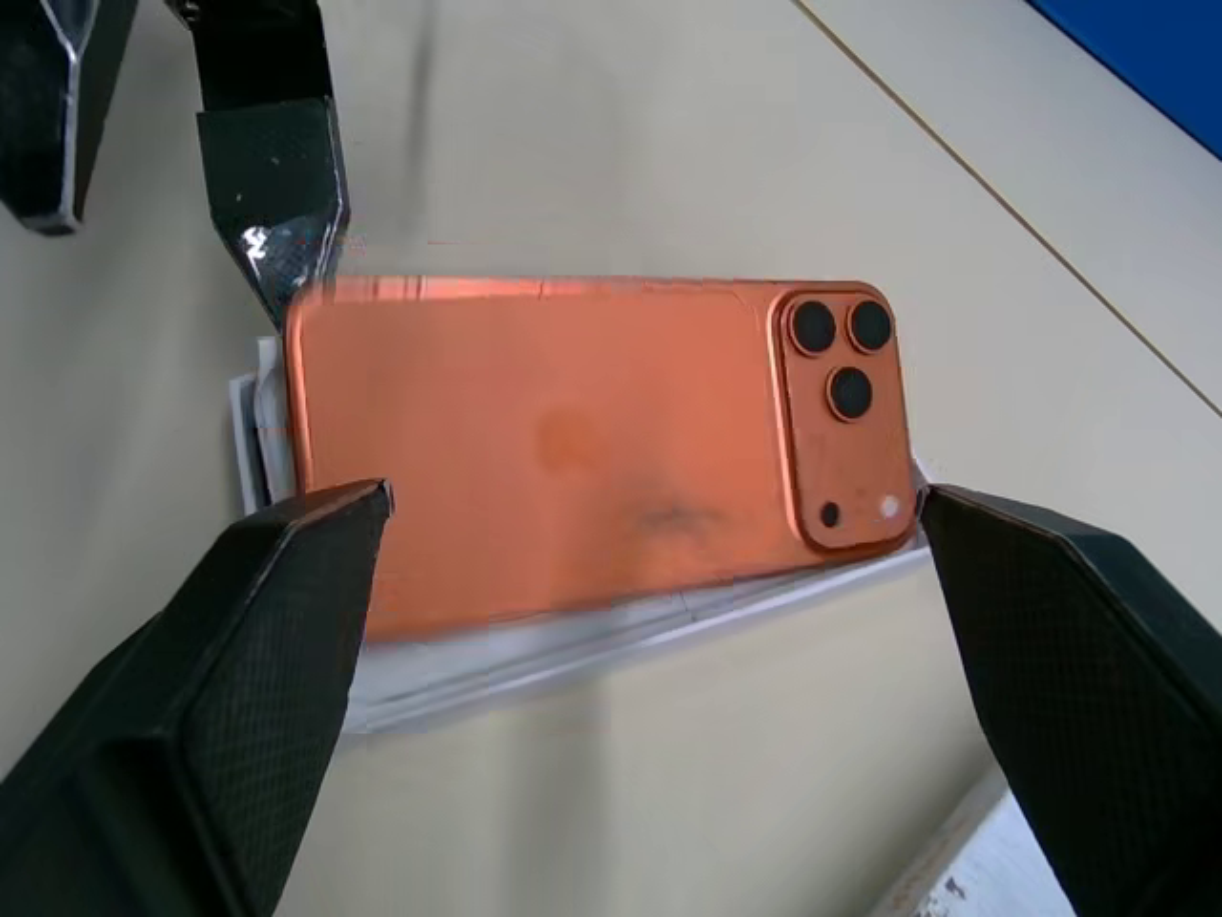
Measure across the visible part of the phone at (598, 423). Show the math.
Actual size ≈ 6.5 cm
Edges: (581, 280), (620, 597)
Apparent size = √((620 - 581)² + (597 - 280)²) = 319 px
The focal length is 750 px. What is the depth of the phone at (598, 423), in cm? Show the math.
Depth = focal length × actual size / apparent size = 750 × 6.5 / 319 = 15.3 cm
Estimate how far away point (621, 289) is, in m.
0.157
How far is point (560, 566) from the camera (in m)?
0.146
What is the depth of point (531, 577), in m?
0.144
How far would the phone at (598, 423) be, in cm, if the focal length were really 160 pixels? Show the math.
Depth = focal length × actual size / apparent size = 160 × 6.5 / 319 = 3.3 cm
